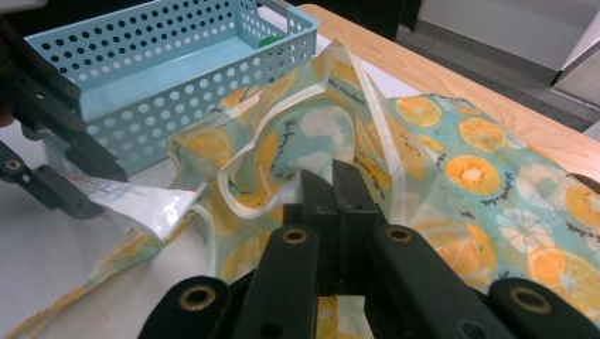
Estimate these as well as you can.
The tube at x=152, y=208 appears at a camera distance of 16.2 centimeters.
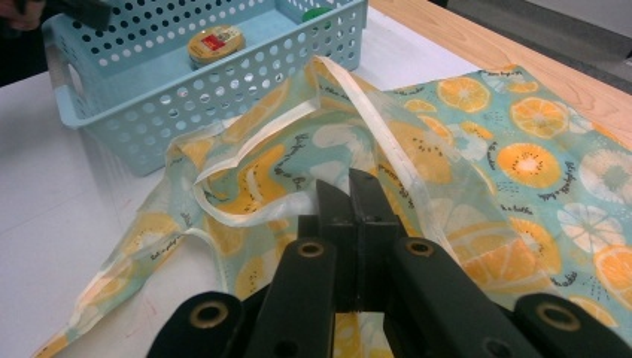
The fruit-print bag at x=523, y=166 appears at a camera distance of 27.7 centimeters.
